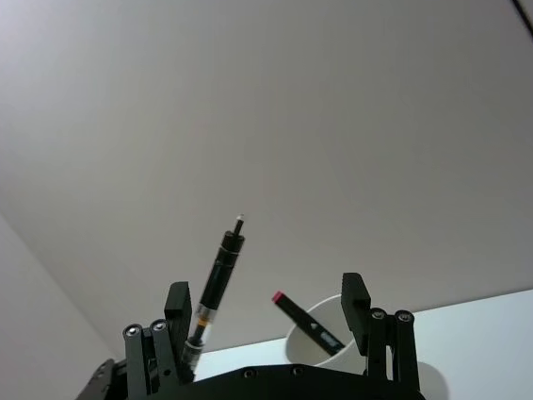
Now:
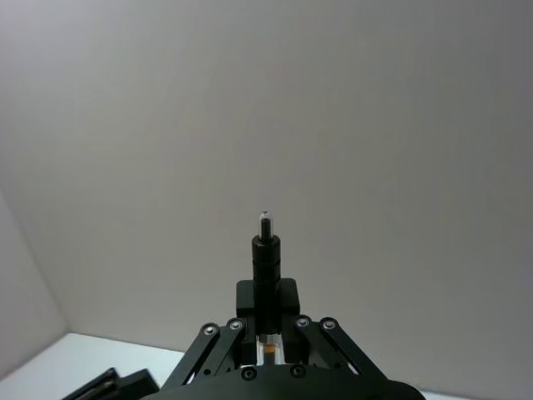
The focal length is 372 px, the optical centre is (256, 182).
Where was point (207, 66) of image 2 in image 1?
[176, 74]
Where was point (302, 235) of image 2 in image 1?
[301, 195]
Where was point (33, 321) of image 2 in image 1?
[93, 362]
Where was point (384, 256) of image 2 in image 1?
[375, 187]
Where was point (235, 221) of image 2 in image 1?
[242, 204]
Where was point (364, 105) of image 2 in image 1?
[313, 60]
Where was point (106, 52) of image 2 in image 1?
[90, 93]
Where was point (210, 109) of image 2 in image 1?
[190, 111]
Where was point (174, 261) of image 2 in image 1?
[201, 262]
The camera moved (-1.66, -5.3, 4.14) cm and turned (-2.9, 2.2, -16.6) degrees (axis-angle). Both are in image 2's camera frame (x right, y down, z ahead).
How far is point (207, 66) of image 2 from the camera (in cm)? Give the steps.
Match in image 1: (176, 74)
Lens distortion: small
With the camera's turn undone = (176, 74) rotated by (2.9, -2.2, 16.6) degrees = (198, 32)
Disparity in y = 32 - 66 = -34 px
Pixels from centre = 32 - 182 = -150 px
Depth = (focal length * move down - pixels from centre * move ahead) / disparity = (372 * (-5.3) - (-150) * 4.14) / (-34) = (-1971.6 - (-621)) / (-34) = -1350.6 / (-34) = 39.7 cm
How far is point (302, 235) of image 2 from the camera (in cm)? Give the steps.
Match in image 1: (301, 195)
Lens distortion: small
With the camera's turn undone = (301, 195) rotated by (2.9, -2.2, 16.6) degrees = (284, 187)
Disparity in y = 187 - 235 = -48 px
Pixels from centre = 187 - 182 = 5 px
Depth = (focal length * move down - pixels from centre * move ahead) / disparity = (372 * (-5.3) - 5 * 4.14) / (-48) = (-1971.6 - 20.7) / (-48) = -1992.3 / (-48) = 41.5 cm
